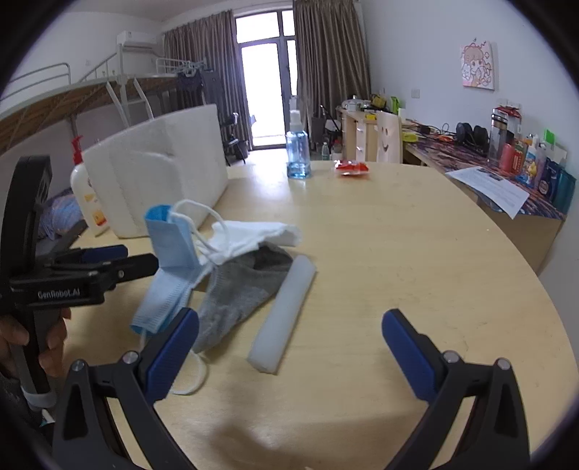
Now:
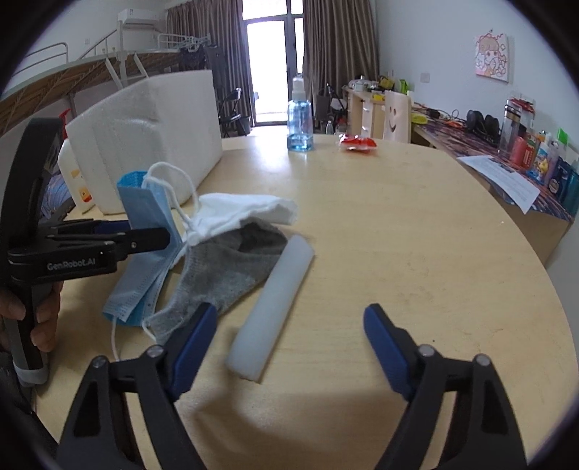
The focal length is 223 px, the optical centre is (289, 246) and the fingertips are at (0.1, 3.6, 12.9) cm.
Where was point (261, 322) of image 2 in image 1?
[275, 325]
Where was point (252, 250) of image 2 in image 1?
[264, 268]
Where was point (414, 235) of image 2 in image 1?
[404, 250]
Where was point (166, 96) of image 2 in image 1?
[180, 132]
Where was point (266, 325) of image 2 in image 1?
[280, 327]
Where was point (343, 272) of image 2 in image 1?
[341, 284]
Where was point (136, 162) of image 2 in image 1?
[154, 191]
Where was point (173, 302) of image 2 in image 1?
[203, 311]
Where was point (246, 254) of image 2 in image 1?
[259, 271]
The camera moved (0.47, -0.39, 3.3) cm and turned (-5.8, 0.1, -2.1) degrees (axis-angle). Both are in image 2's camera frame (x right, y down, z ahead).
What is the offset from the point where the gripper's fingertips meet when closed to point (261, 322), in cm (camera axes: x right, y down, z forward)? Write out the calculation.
In image 1: (275, 325)
Lens distortion: small
Without the rotation = (275, 325) rotated by (5.8, -0.1, 2.1) degrees = (273, 300)
Shift in y = 300 - 322 = -22 px
Pixels from centre = 300 - 246 = 54 px
Depth = (focal length * move down - pixels from centre * move ahead) / shift = (223 * (-0.39) - 54 * 3.3) / (-22) = (-86.97 - 178.2) / (-22) = -265.17 / (-22) = 12.1 cm
Right of the camera ≈ -1.6 cm
Down from the camera ≈ 4.3 cm
Offset = (right, down, depth) - fingertips = (-1.6, 4.3, 12.1) - (0.1, 3.6, 12.9) = (-1.7, 0.7, -0.8) cm
Is that point where the fingertips would close? yes
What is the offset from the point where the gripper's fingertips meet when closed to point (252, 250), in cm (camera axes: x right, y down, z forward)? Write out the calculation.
In image 1: (264, 268)
Lens distortion: too large to triangulate
Depth ≈ 16.1 cm
Right of the camera = (x - centre x) * depth / focal length = (252 - 289) * 16.1 / 223 = -2.7 cm
Down from the camera = (y - centre y) * depth / focal length = (250 - 246) * 16.1 / 223 = 0.3 cm
Offset = (right, down, depth) - fingertips = (-2.7, 0.3, 16.1) - (0.1, 3.6, 12.9) = (-2.8, -3.3, 3.2) cm
Is that point where the fingertips would close? no
